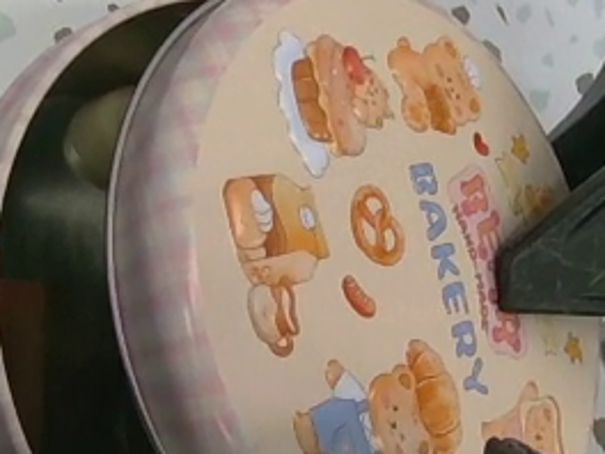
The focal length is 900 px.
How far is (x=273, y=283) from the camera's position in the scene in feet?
0.494

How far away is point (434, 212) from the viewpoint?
0.612ft

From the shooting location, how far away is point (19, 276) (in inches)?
5.97

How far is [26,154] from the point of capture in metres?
0.158

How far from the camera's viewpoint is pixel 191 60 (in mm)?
157

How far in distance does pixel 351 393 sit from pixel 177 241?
0.042 metres

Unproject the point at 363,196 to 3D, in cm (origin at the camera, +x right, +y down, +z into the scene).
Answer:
(1.1, -0.6, 17.2)

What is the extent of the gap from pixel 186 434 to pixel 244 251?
3.1cm

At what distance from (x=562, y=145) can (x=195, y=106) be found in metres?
0.130

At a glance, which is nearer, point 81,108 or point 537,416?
point 81,108

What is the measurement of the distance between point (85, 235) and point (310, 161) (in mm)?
42

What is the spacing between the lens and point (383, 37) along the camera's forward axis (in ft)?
0.626

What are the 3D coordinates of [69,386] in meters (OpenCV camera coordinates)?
(-0.040, 0.027, 0.150)

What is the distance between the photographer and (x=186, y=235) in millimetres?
142

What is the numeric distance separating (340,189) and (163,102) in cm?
3.7

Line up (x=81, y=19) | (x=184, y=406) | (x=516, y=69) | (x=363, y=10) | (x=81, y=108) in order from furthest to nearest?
(x=516, y=69)
(x=81, y=19)
(x=363, y=10)
(x=81, y=108)
(x=184, y=406)

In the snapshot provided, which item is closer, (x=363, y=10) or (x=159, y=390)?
(x=159, y=390)

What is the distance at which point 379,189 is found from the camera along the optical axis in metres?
0.176

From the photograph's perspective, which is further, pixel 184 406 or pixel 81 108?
pixel 81 108

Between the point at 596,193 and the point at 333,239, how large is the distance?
0.213 feet

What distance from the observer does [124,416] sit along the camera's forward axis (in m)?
0.152

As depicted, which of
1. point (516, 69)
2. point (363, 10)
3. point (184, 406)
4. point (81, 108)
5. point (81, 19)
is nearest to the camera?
point (184, 406)

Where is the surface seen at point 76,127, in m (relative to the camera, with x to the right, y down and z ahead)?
(-0.042, -0.018, 0.165)
